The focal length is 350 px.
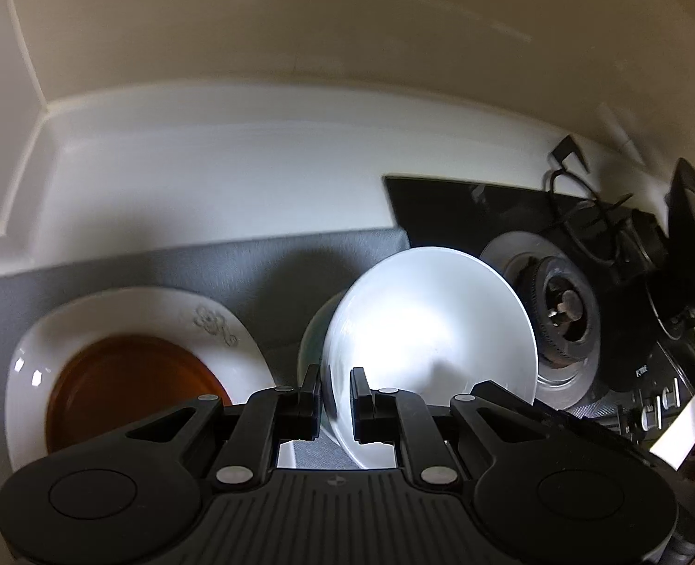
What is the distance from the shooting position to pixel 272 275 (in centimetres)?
26.5

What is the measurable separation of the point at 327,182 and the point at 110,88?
24.4 centimetres

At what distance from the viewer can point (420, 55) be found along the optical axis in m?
0.294

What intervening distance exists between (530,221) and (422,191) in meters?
0.152

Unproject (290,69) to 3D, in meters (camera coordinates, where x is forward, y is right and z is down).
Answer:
(0.288, -0.053, -0.207)

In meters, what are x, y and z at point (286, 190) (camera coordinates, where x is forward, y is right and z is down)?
(0.307, -0.056, -0.084)

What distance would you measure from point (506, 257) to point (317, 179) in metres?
0.209

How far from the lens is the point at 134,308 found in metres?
0.203

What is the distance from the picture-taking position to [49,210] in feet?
0.769

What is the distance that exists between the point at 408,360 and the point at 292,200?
0.609ft

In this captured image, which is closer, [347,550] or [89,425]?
[347,550]

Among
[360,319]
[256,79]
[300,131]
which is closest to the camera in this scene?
[360,319]

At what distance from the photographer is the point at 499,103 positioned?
371 millimetres

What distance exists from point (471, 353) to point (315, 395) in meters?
0.107

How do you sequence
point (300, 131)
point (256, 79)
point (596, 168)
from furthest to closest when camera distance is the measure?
point (596, 168) > point (300, 131) > point (256, 79)

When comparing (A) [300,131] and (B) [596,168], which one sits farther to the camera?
(B) [596,168]

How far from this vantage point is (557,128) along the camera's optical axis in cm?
41.9

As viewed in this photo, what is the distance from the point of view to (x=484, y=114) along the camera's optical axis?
1.233 feet

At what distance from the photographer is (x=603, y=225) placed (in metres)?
0.437

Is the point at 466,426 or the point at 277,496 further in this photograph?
the point at 466,426

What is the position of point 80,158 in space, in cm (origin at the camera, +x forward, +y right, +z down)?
(26.3, -27.4, -13.2)

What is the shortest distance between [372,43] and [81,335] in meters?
0.349

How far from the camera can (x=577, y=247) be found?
393mm
